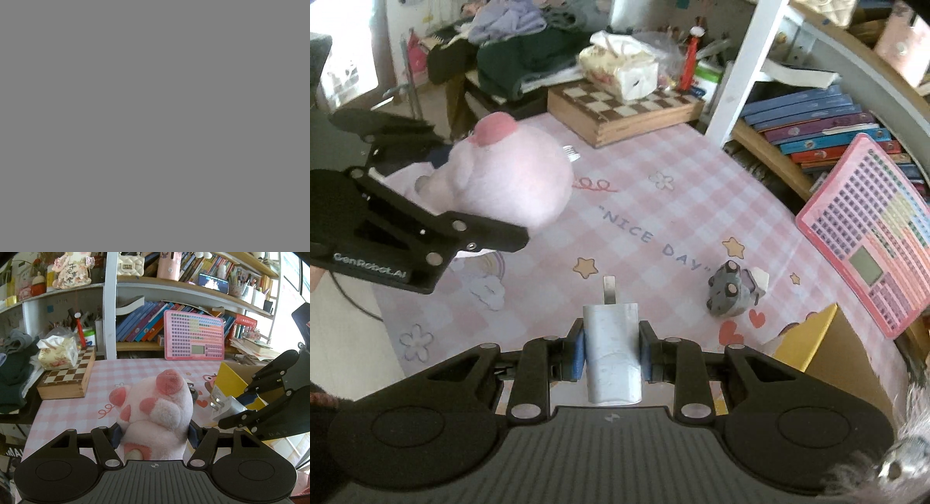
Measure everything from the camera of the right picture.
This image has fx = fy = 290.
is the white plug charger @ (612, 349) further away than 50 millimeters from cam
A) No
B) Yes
B
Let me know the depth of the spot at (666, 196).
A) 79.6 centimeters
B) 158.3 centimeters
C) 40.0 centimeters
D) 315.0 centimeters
C
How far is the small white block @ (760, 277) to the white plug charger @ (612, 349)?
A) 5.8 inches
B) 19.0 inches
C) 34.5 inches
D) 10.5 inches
D
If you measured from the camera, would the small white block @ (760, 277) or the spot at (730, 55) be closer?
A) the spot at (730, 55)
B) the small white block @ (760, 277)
B
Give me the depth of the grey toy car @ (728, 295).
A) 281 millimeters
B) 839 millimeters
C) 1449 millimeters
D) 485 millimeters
A
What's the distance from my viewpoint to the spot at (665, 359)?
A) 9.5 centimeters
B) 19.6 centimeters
A
